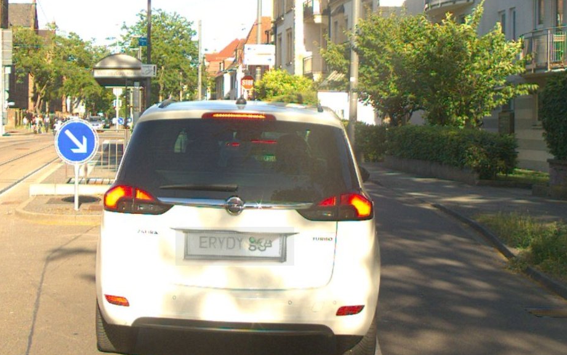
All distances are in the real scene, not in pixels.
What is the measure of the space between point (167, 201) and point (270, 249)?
0.67 metres

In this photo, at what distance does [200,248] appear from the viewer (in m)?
5.95

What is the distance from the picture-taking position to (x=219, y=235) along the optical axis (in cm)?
585

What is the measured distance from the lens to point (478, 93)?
93.4 feet

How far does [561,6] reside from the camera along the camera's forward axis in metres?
29.6

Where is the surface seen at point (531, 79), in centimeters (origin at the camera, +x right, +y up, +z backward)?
(758, 287, -3121)

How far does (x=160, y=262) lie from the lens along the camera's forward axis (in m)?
5.88

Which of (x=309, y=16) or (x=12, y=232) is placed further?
(x=309, y=16)

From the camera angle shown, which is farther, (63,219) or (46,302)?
(63,219)

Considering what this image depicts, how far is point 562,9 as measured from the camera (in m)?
28.8

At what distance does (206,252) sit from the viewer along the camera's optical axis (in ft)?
19.6

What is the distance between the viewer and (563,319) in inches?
334

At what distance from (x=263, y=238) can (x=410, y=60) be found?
2551cm

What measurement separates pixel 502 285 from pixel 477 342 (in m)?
2.90

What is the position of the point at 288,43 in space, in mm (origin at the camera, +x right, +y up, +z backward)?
(327, 9050, -70352)

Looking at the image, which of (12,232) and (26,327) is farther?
(12,232)

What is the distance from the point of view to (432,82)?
29.2 m

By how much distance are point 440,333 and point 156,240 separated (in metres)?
2.78

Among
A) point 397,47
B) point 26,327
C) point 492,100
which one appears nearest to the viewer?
point 26,327

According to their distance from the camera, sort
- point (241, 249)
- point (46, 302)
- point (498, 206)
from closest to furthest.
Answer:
point (241, 249) → point (46, 302) → point (498, 206)

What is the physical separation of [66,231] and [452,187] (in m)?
12.4

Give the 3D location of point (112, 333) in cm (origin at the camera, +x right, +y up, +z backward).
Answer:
(-101, -88, -584)

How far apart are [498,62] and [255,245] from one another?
81.5ft
